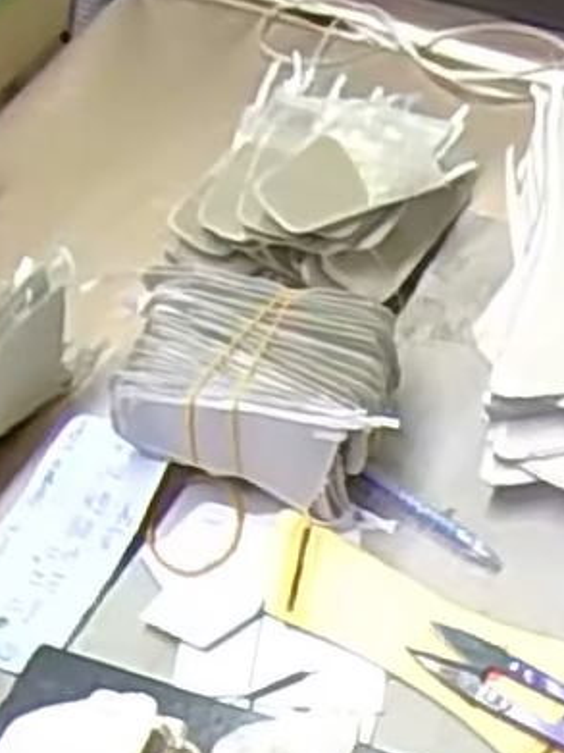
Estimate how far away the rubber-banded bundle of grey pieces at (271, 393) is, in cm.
49.1
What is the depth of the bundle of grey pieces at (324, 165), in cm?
56.5
